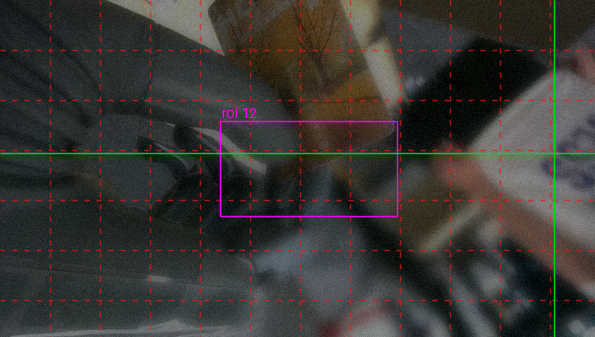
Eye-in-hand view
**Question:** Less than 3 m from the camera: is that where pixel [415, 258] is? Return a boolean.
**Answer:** true

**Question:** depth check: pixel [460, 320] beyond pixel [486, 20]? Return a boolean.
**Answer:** true

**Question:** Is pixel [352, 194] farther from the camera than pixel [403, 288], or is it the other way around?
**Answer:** Depth comparison of pixel [352, 194] and pixel [403, 288]: the farther is pixel [352, 194].

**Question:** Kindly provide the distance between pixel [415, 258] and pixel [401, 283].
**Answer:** From pixel [415, 258] to pixel [401, 283] it is 0.24 m.

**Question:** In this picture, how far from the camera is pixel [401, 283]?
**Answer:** In this image, the depth of pixel [401, 283] is roughly 1.74 m.

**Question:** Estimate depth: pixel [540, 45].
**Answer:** Pixel [540, 45] lies at roughly 0.24 m from the camera.

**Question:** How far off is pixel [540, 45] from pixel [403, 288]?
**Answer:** A straight line from pixel [403, 288] to pixel [540, 45] would be 1.71 m long.

